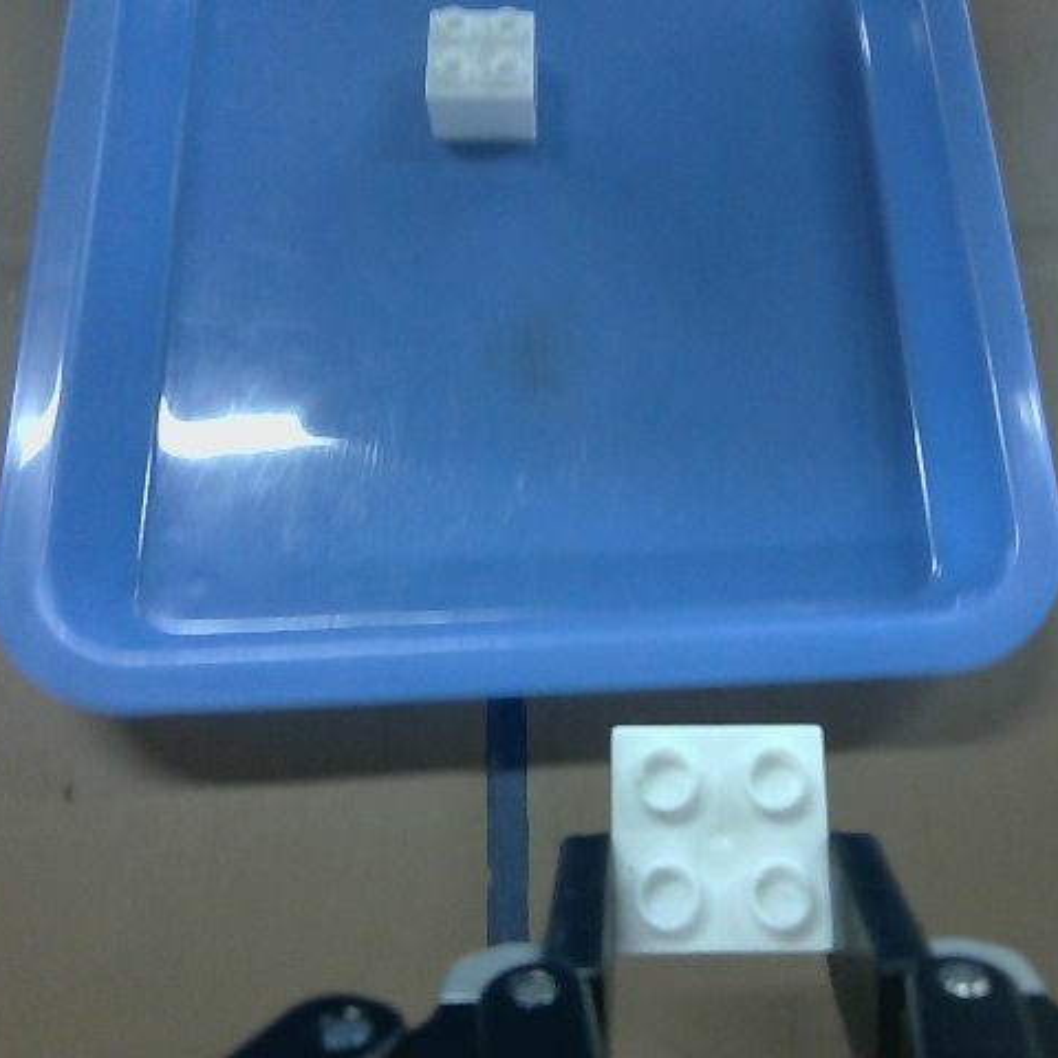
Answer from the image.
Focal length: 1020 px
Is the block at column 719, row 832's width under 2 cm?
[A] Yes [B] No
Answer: [B] No
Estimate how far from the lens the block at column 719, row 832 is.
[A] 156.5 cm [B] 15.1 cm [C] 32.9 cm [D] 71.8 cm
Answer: [B] 15.1 cm
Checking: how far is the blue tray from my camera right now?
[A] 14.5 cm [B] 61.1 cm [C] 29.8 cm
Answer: [C] 29.8 cm
